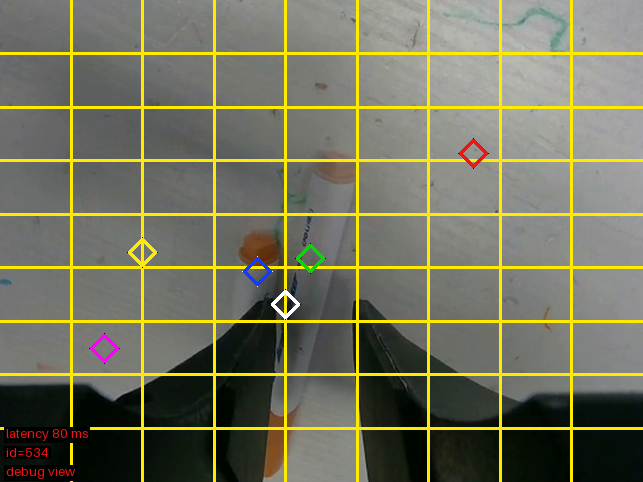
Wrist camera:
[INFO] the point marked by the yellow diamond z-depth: 16 centimeters
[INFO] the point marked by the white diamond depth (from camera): 16 centimeters
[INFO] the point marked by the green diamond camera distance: 15 centimeters
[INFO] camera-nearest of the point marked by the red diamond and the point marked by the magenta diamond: the point marked by the red diamond
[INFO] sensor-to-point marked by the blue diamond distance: 15 centimeters
